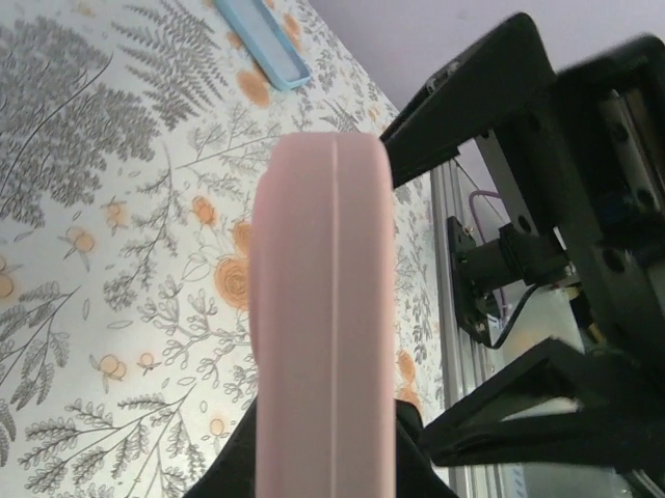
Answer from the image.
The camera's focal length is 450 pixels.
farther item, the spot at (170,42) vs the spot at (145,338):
the spot at (170,42)
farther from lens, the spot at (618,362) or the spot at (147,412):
the spot at (147,412)
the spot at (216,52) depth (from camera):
0.40 m
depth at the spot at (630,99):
0.12 m
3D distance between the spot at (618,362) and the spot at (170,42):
0.37 m
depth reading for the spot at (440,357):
0.49 m
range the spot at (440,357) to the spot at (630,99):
0.40 m
